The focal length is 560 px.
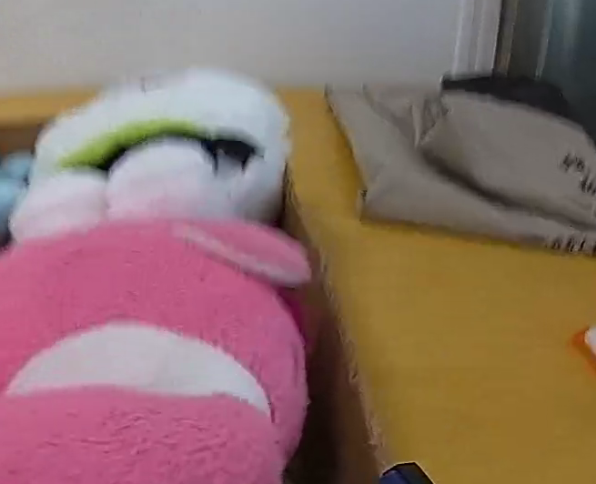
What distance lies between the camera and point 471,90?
2.158 ft

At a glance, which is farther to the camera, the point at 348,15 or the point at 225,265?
the point at 348,15

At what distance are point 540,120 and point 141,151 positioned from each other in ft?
1.626

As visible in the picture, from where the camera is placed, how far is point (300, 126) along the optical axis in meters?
0.623

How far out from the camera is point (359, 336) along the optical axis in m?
0.326

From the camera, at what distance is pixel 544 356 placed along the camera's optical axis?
0.329 meters

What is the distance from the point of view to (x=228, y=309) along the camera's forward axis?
154mm

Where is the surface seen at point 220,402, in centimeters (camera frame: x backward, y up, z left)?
(-10.6, -3.2, 1.5)

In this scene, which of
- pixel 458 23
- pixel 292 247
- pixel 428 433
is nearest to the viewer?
pixel 292 247

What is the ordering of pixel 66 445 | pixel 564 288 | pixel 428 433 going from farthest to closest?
1. pixel 564 288
2. pixel 428 433
3. pixel 66 445

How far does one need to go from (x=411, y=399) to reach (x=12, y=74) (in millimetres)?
678

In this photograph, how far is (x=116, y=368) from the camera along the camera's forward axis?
0.406 ft

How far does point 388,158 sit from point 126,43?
1.382 ft

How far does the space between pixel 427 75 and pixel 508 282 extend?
0.490 m

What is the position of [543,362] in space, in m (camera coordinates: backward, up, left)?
(-0.324, -0.069, -0.160)

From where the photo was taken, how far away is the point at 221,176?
233 millimetres

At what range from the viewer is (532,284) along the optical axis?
0.400m

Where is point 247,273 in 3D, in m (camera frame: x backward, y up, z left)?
(-0.170, -0.010, 0.015)

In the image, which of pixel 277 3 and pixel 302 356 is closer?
pixel 302 356

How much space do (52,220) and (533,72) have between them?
2.537 ft

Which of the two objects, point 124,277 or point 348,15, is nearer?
point 124,277

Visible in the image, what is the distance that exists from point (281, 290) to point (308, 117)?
0.502 m

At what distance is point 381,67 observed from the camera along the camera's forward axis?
781mm
